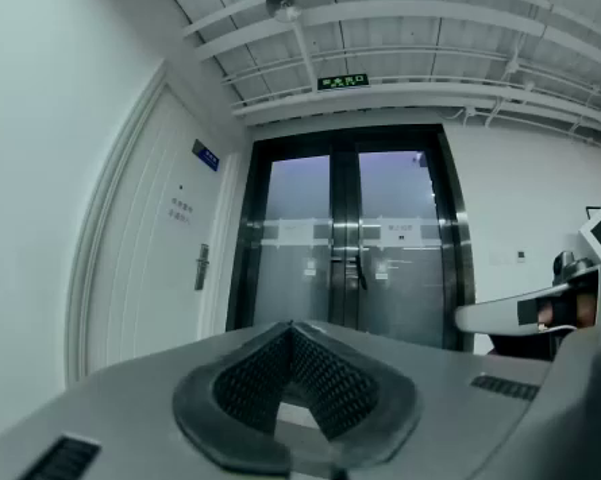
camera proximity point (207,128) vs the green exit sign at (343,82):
The green exit sign at (343,82).
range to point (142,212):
90 centimetres.
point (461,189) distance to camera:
137 centimetres.
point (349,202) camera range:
168 centimetres.
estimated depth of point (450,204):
144 centimetres.
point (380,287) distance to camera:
150 centimetres.
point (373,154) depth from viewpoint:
173 centimetres.
